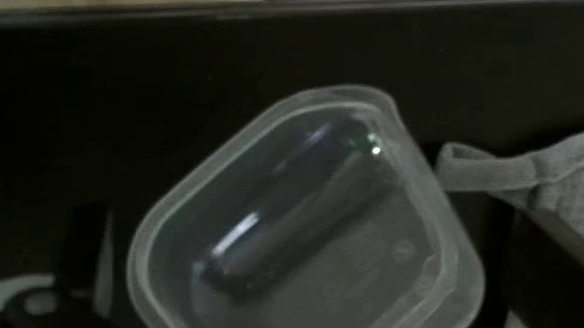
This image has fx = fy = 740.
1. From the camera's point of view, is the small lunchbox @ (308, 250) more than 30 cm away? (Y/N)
N.
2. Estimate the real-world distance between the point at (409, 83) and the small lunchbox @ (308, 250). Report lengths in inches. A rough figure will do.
2 in.
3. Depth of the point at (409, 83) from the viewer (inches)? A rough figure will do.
9 in.
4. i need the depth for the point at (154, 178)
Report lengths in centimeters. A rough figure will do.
19 cm.
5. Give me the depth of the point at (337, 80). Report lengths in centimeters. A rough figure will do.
21 cm.
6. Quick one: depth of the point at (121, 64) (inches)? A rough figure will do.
7 in.
